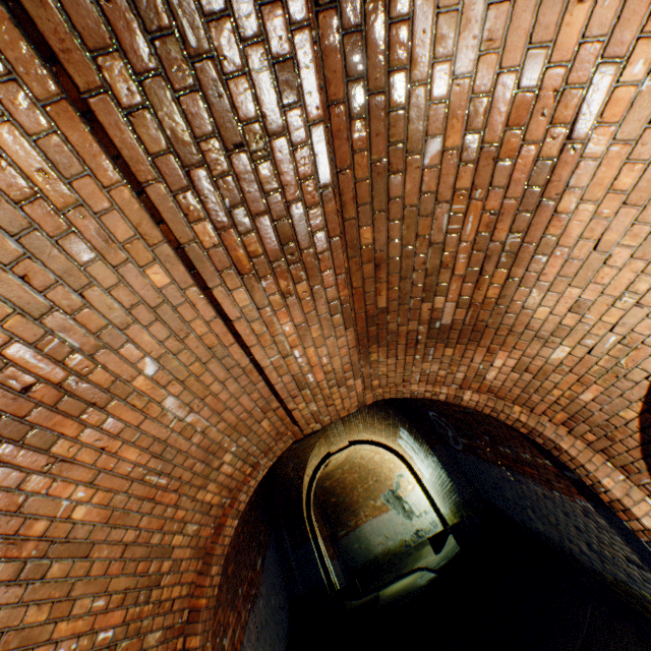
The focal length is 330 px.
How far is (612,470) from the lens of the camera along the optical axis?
123 inches

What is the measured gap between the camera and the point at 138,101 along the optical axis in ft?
3.64

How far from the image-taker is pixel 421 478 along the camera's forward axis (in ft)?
39.8

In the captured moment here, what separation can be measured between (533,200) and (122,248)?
7.08ft

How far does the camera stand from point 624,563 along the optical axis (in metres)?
3.73

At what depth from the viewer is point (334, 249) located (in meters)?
1.97

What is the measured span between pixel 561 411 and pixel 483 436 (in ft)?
8.51

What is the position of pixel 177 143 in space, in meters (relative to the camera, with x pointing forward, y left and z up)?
(1.24, 0.57, 0.69)

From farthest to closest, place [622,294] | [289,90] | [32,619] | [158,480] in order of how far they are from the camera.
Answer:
1. [158,480]
2. [622,294]
3. [32,619]
4. [289,90]

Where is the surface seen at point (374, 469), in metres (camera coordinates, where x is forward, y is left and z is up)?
(15.30, -2.32, -6.76)

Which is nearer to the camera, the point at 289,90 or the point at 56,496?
the point at 289,90

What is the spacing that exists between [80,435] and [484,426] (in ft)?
17.4

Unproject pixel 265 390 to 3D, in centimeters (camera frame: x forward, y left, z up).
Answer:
(299, 55, -59)

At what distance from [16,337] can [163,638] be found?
2.81 meters

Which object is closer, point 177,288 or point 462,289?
point 177,288

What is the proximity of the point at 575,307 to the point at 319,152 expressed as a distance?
206cm

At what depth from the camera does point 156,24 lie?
1.00 m

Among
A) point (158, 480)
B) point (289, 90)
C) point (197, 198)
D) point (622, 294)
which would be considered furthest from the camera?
point (158, 480)

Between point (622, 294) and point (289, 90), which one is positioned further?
point (622, 294)

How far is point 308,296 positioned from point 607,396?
263 centimetres

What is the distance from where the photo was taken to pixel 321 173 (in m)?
1.58

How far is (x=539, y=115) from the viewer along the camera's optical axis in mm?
1497

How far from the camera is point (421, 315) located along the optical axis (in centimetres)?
282
